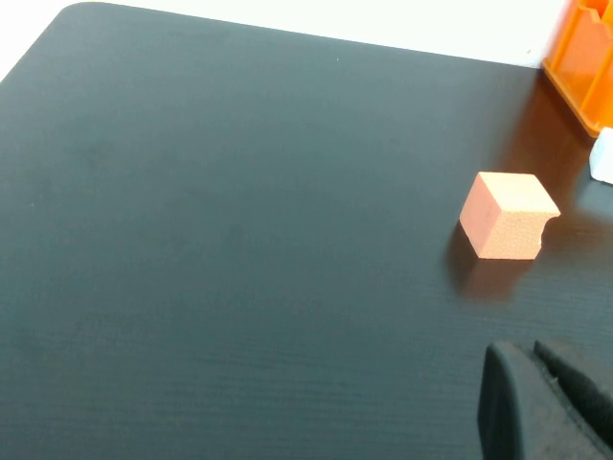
the orange-red block at pixel 508,210_width = 0.053 m.
